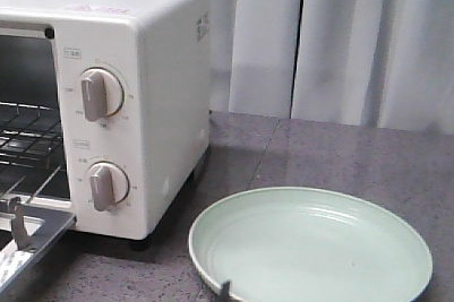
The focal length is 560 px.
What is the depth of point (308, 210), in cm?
54.0
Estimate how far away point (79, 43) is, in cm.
39.1
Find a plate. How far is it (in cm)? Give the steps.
Location: (319, 260)
Edge pixels: (189, 246), (430, 272)
Size in pixels = √((430 - 189)² + (272 - 246)²) = 242 px
True size ≈ 18.9 cm
Distance = focal length × true size / size in pixels = 560 × 18.9 / 242 = 43.7 cm
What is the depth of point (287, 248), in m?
0.495
